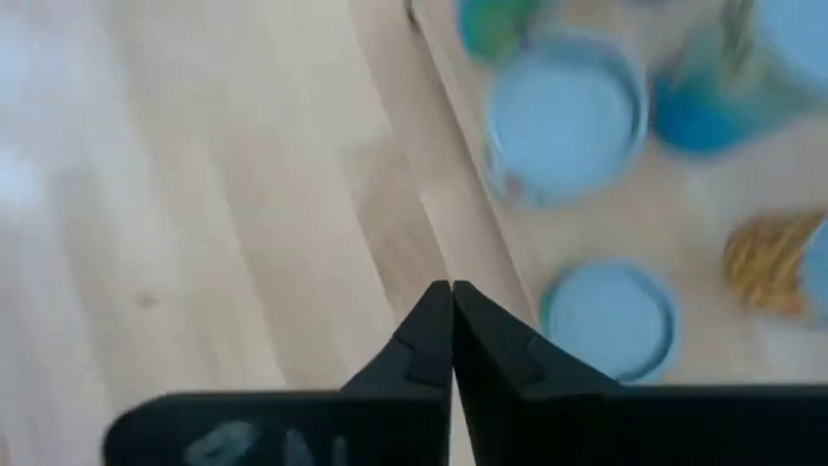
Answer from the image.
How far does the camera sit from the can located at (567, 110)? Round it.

The z-distance from the camera to the can located at (567, 110) is 6 in.

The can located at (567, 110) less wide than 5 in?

Yes

